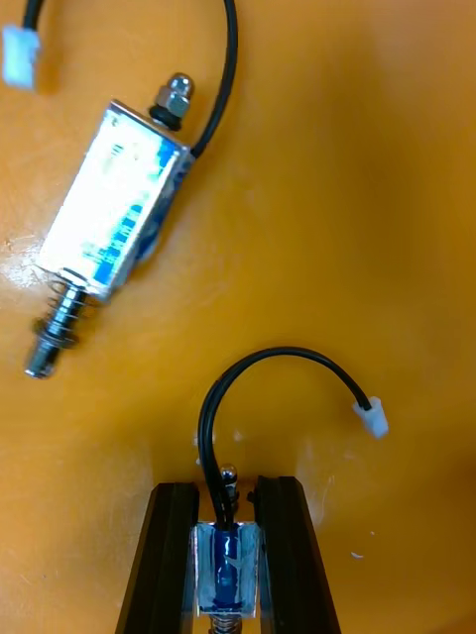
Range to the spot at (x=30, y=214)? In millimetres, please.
78 mm
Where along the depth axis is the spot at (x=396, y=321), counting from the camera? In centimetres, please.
8.9 cm
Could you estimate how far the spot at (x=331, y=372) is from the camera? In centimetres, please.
9.2 cm
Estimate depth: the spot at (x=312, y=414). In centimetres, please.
9.5 cm
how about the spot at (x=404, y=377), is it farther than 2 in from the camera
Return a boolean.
True
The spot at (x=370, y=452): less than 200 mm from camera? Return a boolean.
True
